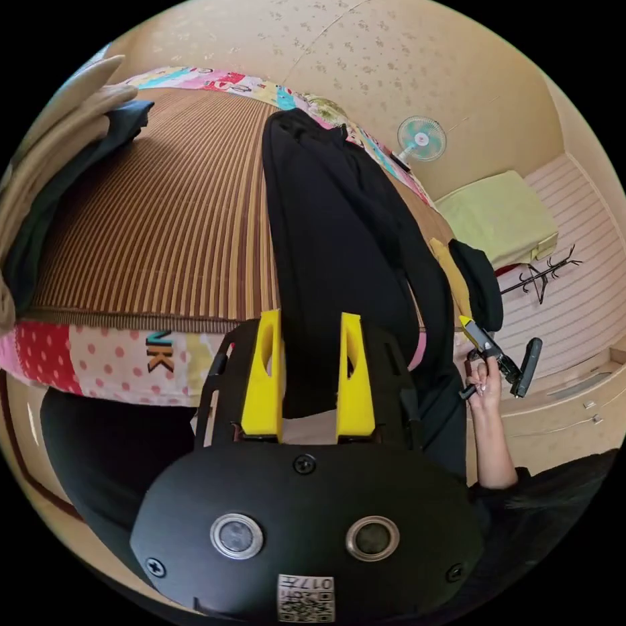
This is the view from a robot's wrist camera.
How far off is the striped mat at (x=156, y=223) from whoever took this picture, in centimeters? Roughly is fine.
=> It's roughly 14cm from the lens.
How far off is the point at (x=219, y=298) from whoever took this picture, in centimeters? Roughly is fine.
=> It's roughly 15cm from the lens.
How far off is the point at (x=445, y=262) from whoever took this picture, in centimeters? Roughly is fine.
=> It's roughly 60cm from the lens.
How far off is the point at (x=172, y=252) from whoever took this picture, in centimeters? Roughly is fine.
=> It's roughly 14cm from the lens.
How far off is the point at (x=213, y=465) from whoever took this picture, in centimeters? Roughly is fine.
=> It's roughly 4cm from the lens.
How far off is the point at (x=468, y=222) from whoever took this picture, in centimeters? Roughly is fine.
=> It's roughly 137cm from the lens.
